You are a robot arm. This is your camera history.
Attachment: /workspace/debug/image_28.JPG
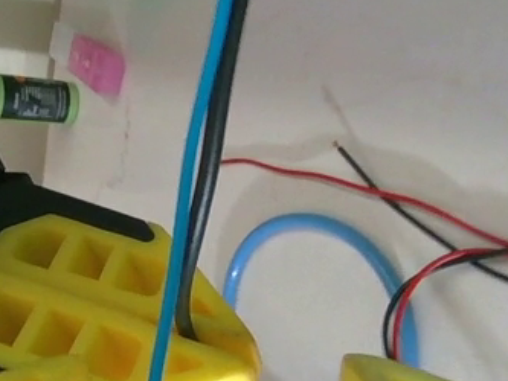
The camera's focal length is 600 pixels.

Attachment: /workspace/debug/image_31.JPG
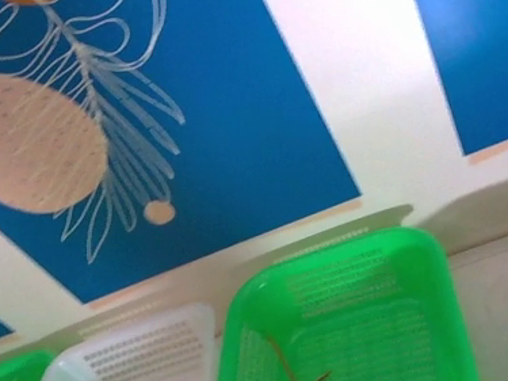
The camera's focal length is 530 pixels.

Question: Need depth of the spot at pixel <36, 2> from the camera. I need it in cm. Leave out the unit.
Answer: 50.6

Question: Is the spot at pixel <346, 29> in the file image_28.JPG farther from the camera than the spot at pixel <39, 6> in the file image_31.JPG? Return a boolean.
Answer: False

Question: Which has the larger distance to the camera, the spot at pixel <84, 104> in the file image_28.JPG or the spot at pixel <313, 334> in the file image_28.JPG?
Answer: spot at pixel <84, 104> in the file image_28.JPG

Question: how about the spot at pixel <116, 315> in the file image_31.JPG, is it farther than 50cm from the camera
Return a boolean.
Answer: True

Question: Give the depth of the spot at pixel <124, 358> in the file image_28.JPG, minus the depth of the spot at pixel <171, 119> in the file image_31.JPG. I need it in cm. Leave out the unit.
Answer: -45.0

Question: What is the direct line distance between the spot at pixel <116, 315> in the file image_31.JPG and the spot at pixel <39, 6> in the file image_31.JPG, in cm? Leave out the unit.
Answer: 42.7

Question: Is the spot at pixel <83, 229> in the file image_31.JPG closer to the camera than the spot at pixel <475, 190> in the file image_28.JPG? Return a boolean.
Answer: False

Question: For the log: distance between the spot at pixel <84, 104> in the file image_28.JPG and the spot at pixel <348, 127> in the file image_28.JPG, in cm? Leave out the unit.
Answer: 37.1

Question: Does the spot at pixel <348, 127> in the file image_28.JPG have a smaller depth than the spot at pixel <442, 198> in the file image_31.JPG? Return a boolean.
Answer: True

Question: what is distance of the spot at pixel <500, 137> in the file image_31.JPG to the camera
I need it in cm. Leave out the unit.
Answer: 57.4

